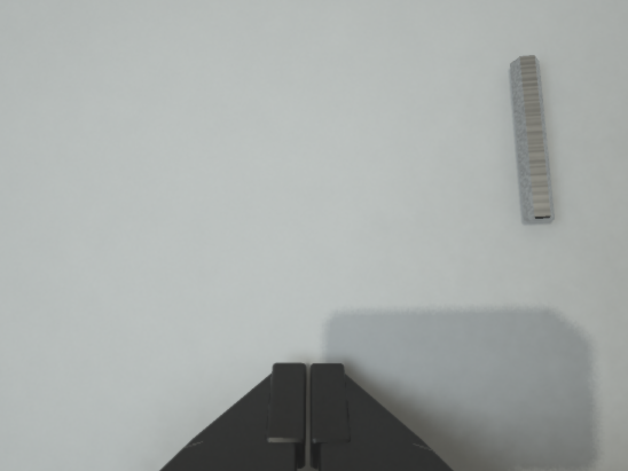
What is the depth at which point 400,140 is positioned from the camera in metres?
0.130

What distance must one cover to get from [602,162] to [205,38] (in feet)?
0.341

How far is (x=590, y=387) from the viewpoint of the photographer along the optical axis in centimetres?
11.2

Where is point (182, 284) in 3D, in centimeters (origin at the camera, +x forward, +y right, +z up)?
(13.0, -3.2, -1.2)

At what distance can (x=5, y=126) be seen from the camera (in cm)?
14.8

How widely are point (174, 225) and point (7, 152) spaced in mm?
55

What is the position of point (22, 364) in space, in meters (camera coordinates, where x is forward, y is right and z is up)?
(0.132, -0.074, -0.033)

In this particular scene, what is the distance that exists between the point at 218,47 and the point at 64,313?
0.263ft

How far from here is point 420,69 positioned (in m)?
0.134

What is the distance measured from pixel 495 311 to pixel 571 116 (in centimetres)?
4.9

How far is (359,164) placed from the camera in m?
0.131

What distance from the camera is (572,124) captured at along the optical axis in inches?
4.93

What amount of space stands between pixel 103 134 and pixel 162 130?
1.7 centimetres

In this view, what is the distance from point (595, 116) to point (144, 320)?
0.117m

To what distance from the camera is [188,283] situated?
0.428 feet

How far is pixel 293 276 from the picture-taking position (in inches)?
4.99

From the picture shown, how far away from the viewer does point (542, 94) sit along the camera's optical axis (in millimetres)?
128

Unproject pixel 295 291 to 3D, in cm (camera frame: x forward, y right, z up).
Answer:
(12.6, -0.5, -1.3)
